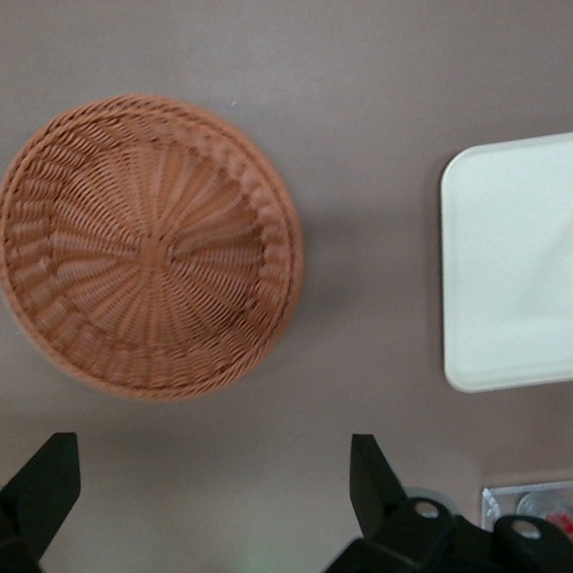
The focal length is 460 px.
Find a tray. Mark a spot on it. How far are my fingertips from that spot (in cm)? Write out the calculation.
Where the fingertips would meet: pixel (218, 441), depth ≈ 16.3 cm
Tray: pixel (518, 262), depth ≈ 48.3 cm
Forward = object depth - fingertip depth = 48.3 - 16.3 = 32.0 cm
Right of the fingertips ≈ 29.1 cm
Down from the fingertips ≈ -8.5 cm
Distance = √(forward² + right² + down²) = √(32.0² + 29.1² + (-8.5)²) = 44.1 cm
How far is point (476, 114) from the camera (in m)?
0.441
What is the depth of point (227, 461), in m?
0.566
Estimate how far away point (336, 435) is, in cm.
55.3
